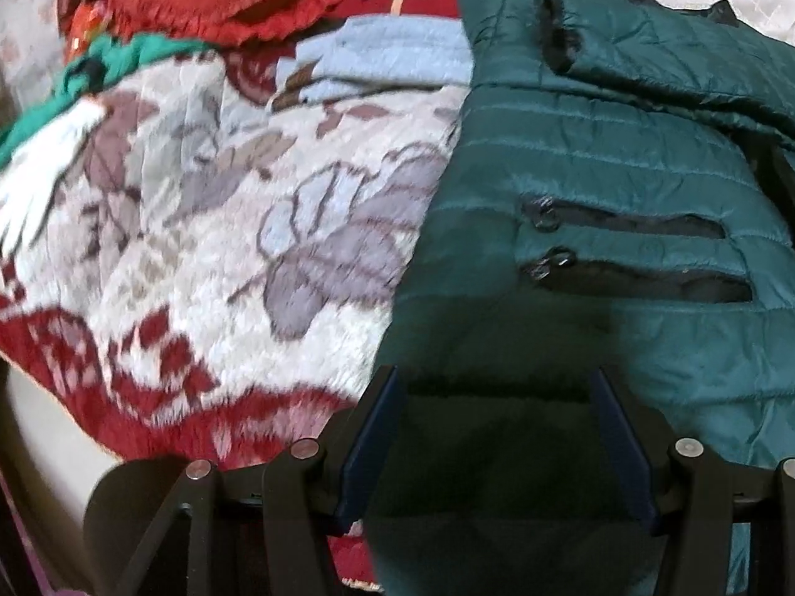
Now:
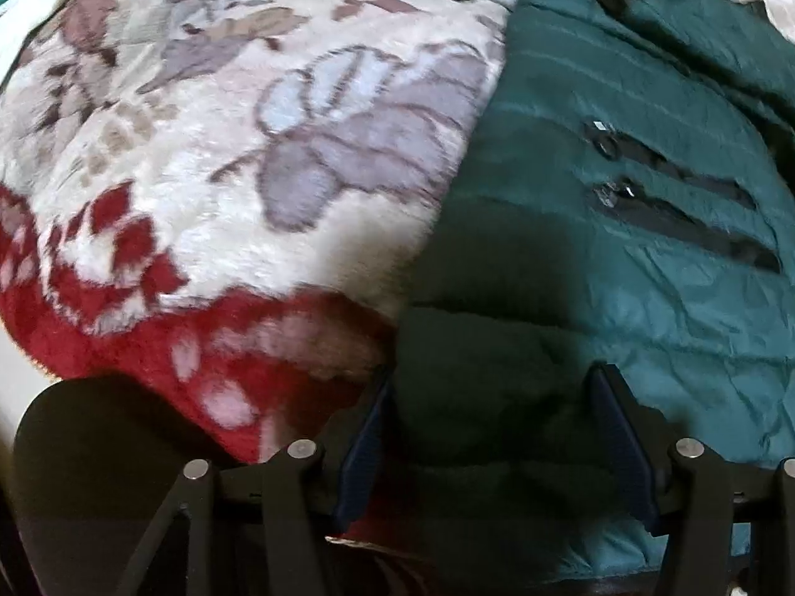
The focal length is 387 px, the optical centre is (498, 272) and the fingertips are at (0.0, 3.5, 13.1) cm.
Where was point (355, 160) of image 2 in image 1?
[331, 276]
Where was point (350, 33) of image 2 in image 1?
[329, 150]
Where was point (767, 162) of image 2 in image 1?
[742, 178]
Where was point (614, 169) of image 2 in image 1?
[551, 241]
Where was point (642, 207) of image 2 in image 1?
[579, 272]
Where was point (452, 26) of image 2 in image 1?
[413, 126]
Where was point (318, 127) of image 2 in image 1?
[304, 248]
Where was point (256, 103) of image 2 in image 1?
[257, 231]
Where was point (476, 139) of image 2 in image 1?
[419, 242]
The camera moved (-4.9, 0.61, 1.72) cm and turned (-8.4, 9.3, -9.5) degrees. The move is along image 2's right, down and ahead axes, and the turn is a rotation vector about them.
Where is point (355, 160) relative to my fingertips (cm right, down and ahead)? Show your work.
Match in image 1: (331, 276)
Lens distortion: small
With the camera's turn undone = (331, 276) rotated by (8.4, -9.3, 9.5) degrees = (254, 180)
Disparity in x = 254 - 355 = -101 px
Pixels from centre = 254 - 498 = -244 px
Depth = (focal length * move right - pixels from centre * move ahead) / disparity = (387 * (-4.9) - (-244) * 1.72) / (-101) = (-1896.3 - (-419.68)) / (-101) = -1476.62 / (-101) = 14.6 cm
Right of the camera ≈ -5.9 cm
Down from the camera ≈ -4.6 cm
Offset = (right, down, depth) - fingertips = (-5.9, -4.6, 14.6) - (0.0, 3.5, 13.1) = (-5.9, -8.1, 1.5) cm
Between the fingers? no
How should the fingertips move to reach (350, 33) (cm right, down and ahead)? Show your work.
Match in image 1: (329, 150)
Lens distortion: too large to triangulate
Estimated depth ≈ 19.9 cm
Right of the camera ≈ -9.5 cm
Down from the camera ≈ -15.3 cm
Offset = (right, down, depth) - fingertips = (-9.5, -15.3, 19.9) - (0.0, 3.5, 13.1) = (-9.5, -18.8, 6.8) cm
Between the fingers? no
